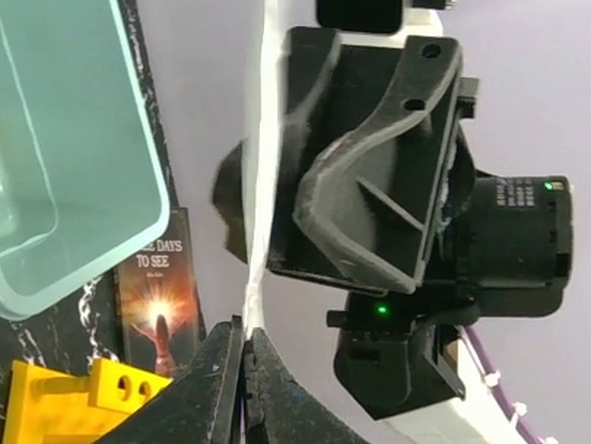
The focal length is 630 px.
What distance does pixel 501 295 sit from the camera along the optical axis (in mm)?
332

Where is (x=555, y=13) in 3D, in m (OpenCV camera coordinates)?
(0.286, -0.230, 0.726)

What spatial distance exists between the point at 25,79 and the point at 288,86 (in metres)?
0.36

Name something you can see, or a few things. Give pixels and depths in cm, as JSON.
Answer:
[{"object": "bag", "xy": [264, 136], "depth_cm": 18.6}, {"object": "dark-covered book", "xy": [159, 292], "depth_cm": 74.6}]

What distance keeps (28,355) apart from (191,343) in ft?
0.90

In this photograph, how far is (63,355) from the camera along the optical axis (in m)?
0.58

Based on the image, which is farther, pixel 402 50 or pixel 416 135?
pixel 402 50

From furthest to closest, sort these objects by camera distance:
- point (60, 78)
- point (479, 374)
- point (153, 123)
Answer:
point (153, 123), point (60, 78), point (479, 374)

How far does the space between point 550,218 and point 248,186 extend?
0.601ft

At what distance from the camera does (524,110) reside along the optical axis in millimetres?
750

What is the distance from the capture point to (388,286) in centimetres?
22.4

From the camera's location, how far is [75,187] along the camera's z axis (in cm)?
52.6

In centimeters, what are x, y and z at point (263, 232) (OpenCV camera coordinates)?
(-1.0, 0.3, 19.1)

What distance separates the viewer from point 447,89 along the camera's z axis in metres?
0.25

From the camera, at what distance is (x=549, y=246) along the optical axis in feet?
1.00

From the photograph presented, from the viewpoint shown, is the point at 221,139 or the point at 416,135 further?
the point at 221,139

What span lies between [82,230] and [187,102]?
1.273 ft

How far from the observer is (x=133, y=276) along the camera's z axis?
0.70 meters
